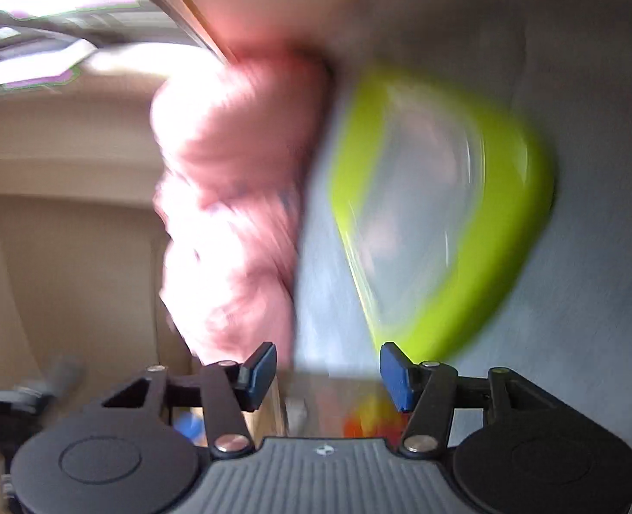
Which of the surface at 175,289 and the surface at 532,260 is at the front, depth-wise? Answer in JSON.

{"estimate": "surface at 532,260"}

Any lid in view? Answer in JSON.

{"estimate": true}

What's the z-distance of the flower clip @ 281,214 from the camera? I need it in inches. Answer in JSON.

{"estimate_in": null}

